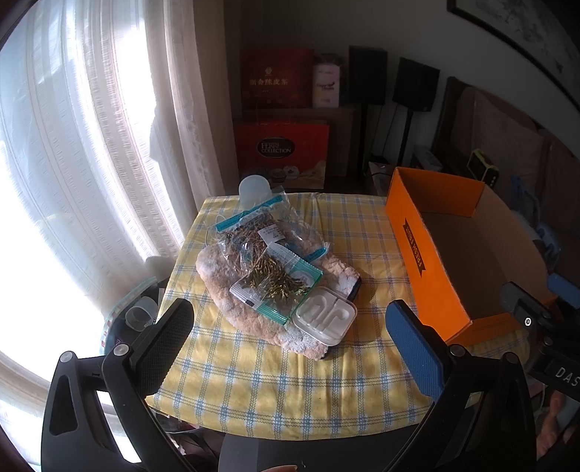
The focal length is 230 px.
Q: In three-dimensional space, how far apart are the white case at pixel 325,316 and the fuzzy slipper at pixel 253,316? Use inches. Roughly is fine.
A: 3 inches
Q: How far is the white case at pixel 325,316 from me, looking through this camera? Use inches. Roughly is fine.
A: 9 inches
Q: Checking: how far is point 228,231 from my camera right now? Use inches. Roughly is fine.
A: 12 inches
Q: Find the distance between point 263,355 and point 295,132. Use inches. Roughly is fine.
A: 24 inches
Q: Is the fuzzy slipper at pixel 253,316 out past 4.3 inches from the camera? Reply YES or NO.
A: YES
